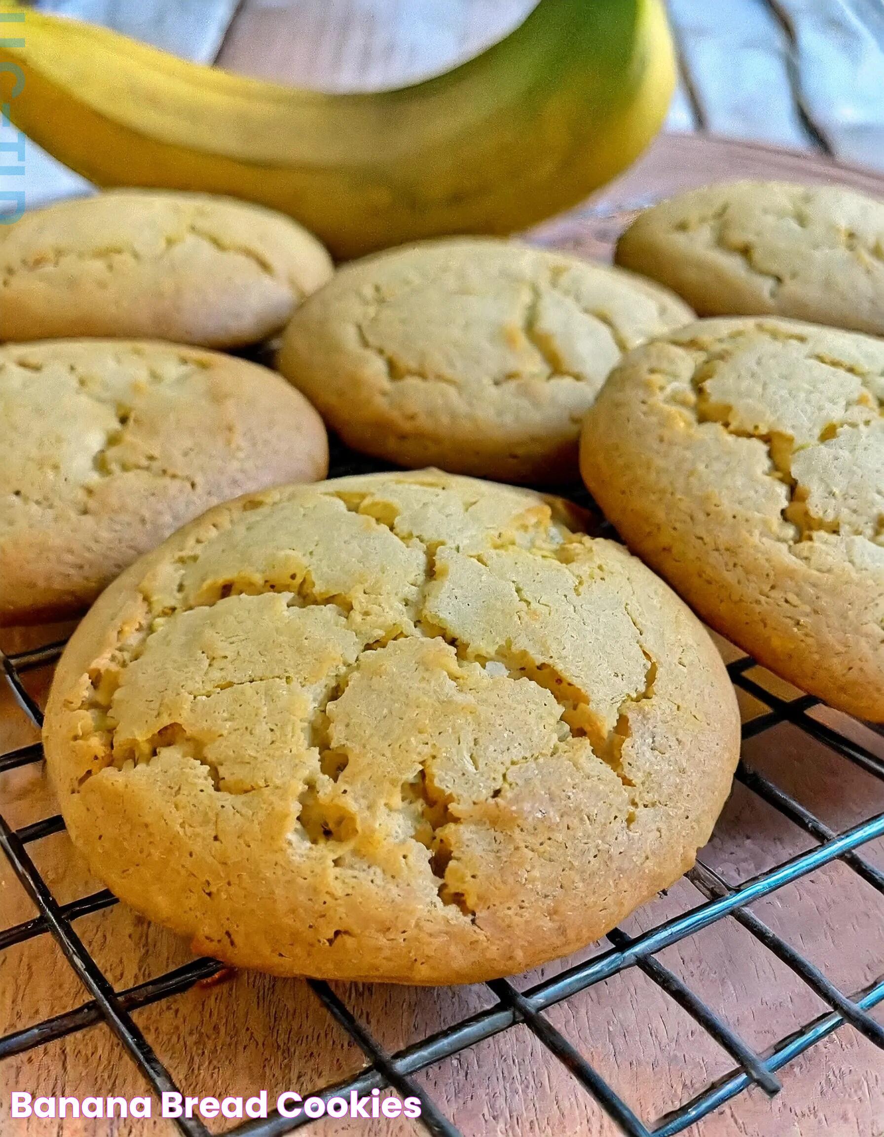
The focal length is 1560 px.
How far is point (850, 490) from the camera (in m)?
0.186
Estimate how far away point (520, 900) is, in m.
0.158
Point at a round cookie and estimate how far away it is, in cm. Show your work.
Pixel: (391, 732)
Edges: (44, 732), (738, 732)
Size in pixels = 738 - 44 = 694 px
True size: about 7.4 cm
Depth = focal length * true size / size in pixels = 1560 * 7.4 / 694 = 16.6 cm
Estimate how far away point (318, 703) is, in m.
0.167
